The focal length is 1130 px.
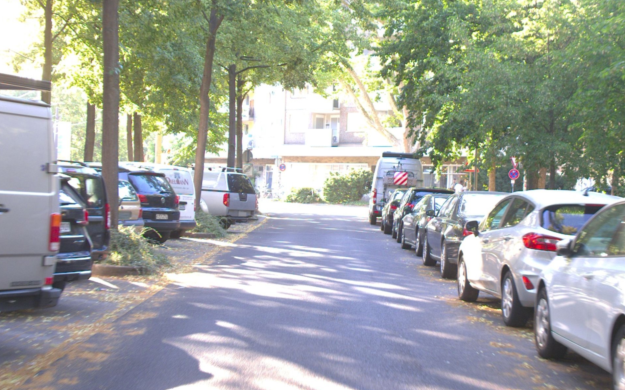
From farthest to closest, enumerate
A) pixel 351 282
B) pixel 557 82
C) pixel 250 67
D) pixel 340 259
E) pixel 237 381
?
pixel 250 67, pixel 557 82, pixel 340 259, pixel 351 282, pixel 237 381

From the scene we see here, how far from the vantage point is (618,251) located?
8.14m

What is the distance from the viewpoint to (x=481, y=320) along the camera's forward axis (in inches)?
490

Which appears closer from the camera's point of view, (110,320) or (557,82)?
(110,320)

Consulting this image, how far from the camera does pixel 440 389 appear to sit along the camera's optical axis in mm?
8161

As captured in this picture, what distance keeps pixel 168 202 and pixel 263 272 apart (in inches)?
254

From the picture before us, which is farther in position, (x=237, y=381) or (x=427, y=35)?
(x=427, y=35)

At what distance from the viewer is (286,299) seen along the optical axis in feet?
45.6

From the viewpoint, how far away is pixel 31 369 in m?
8.82

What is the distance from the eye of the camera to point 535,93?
29225mm

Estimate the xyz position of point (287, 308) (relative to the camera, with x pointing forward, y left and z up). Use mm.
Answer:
(13137, 288, -1314)

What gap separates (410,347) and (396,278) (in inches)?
280

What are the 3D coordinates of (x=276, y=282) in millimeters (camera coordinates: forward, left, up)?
(16396, 518, -1261)

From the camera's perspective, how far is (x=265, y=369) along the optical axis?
29.1 ft

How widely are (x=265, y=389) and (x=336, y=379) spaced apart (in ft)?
2.22

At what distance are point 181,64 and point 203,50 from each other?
0.85 m

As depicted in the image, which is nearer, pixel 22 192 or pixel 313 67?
pixel 22 192

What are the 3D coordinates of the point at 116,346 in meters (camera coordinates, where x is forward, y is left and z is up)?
(9.95, 1.73, -1.33)

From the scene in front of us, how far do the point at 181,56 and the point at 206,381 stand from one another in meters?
28.8

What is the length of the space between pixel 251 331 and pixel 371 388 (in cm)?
311

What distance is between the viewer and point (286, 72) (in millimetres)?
49168

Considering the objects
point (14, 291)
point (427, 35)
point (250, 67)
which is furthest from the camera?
point (250, 67)

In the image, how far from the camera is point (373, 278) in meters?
17.3
